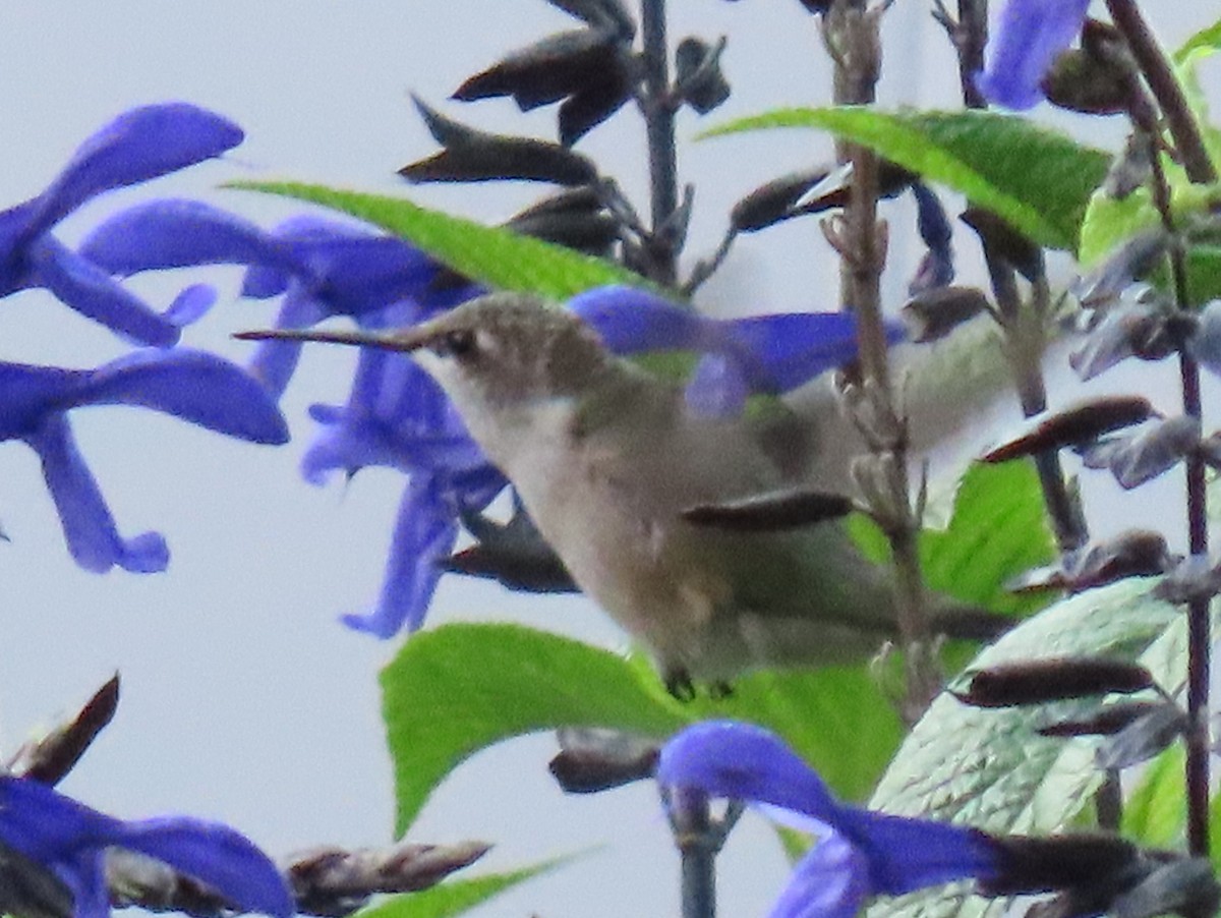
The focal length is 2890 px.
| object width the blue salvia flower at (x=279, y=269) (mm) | 16 |
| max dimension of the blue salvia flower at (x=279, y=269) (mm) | 37 |
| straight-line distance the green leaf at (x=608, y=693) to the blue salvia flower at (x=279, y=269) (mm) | 54 |
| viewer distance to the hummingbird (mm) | 290 |
